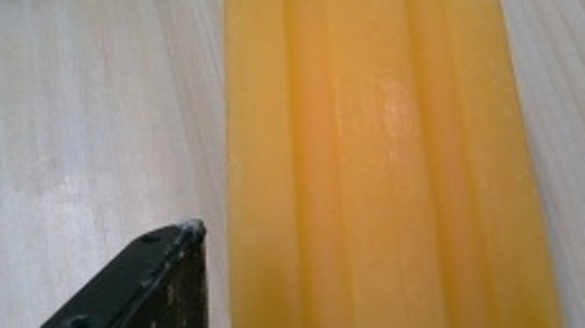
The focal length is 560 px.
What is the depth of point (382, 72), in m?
0.134
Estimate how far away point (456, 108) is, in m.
0.132
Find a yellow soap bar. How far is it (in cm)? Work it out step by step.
Pixel: (390, 273)
Opposite edges: (230, 165), (530, 159)
Span in the image = √((530 - 230)² + (165 - 159)²) = 300 px
Actual span ≈ 6.9 cm
Distance = focal length · actual span / span in the image = 560 · 6.9 / 300 = 12.9 cm
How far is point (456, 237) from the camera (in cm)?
12.4
